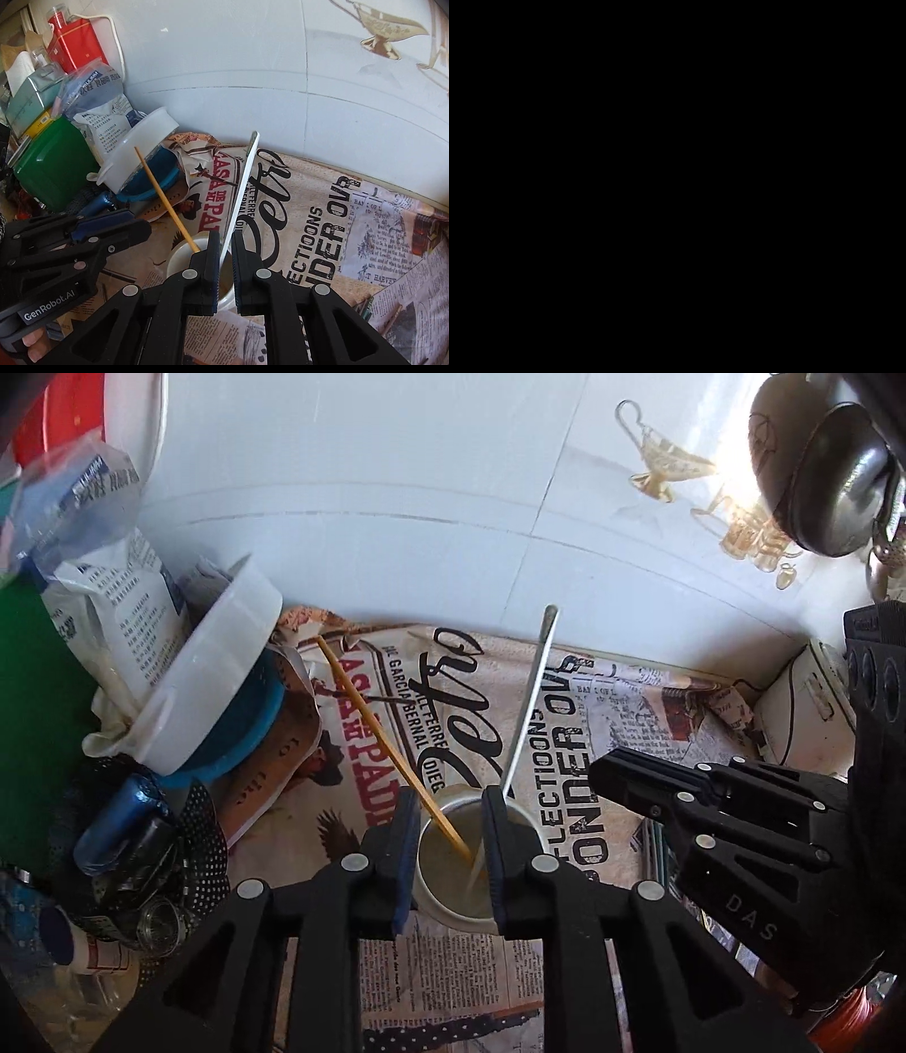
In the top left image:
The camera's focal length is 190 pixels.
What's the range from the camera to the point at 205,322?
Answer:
22.1 cm.
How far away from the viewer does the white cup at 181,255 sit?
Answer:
21.0 cm.
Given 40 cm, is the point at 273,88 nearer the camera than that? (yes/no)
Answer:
Yes.
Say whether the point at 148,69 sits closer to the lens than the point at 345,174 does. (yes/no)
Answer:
No.
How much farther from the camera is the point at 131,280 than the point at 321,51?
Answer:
11.2 cm.
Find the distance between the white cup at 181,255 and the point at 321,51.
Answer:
30.6 cm.
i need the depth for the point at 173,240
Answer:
32.1 cm.
